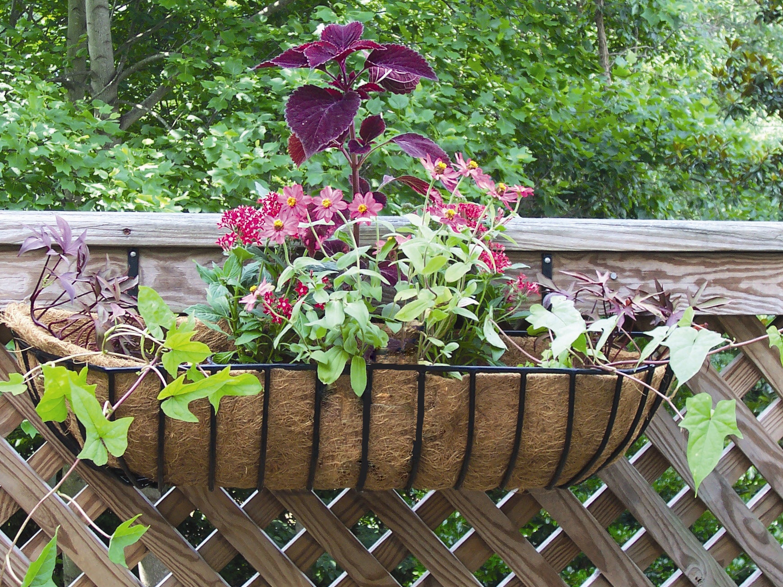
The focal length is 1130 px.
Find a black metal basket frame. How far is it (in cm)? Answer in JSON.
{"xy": [367, 415], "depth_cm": 133.4}
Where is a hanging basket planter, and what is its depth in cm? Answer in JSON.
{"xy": [367, 426], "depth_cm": 133.6}
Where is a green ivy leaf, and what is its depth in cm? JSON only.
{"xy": [206, 390], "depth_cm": 123.3}
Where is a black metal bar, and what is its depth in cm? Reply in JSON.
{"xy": [418, 430], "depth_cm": 133.8}
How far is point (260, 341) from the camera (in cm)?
141.1
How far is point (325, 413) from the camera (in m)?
1.336
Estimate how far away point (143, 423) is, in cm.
132.1
